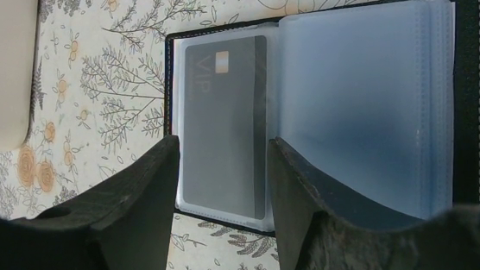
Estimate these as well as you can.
- Please find the distance between the grey card seen at (x=221, y=116) and the gripper's fingertips.
- 4 centimetres
